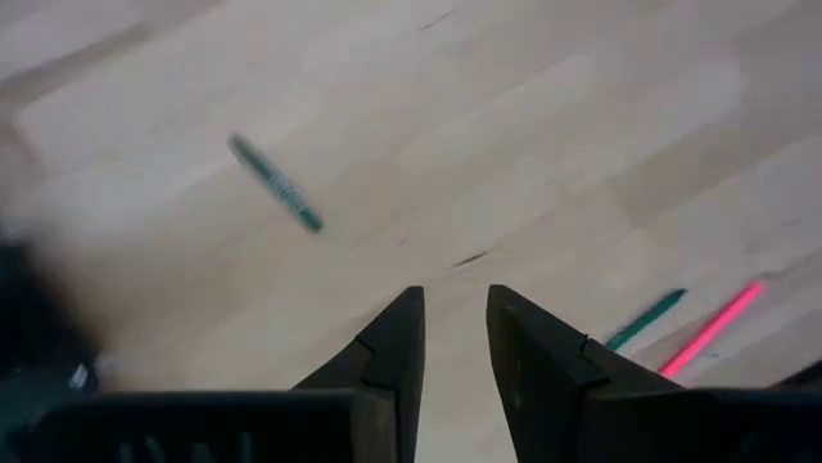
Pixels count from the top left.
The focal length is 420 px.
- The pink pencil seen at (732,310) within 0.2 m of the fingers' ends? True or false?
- False.
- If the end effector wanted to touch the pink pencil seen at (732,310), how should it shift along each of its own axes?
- Right 0.255 m, down 0.121 m and forward 0.207 m.
